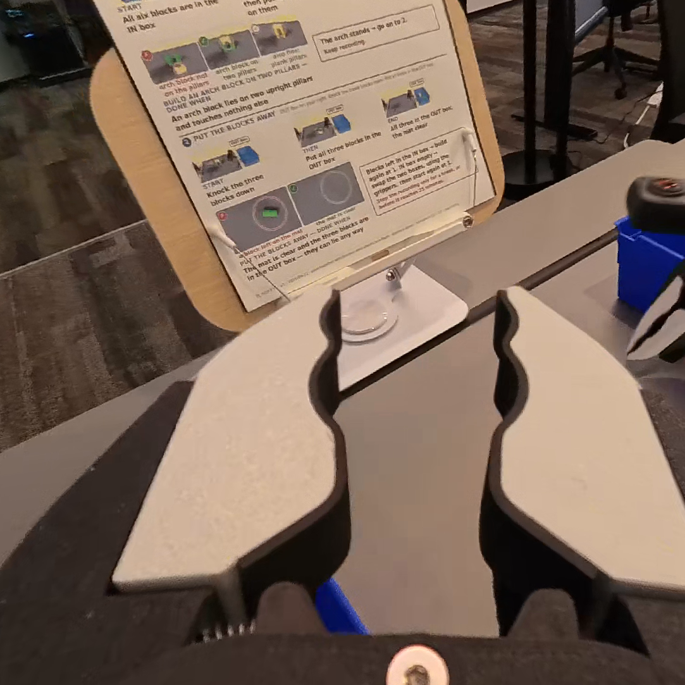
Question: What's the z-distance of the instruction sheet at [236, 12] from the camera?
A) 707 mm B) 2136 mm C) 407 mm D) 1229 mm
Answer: C) 407 mm

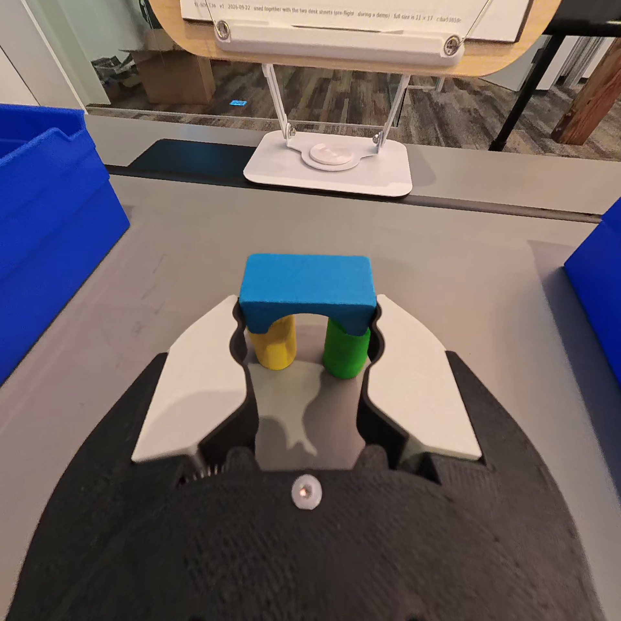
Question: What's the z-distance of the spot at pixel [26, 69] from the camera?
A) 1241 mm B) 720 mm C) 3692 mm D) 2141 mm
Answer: D) 2141 mm

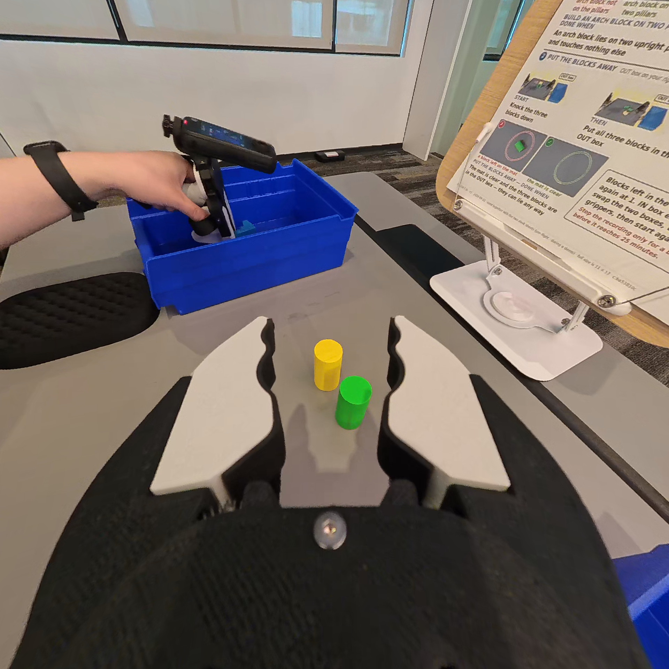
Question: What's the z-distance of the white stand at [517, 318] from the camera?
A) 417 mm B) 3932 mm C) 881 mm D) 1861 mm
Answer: A) 417 mm

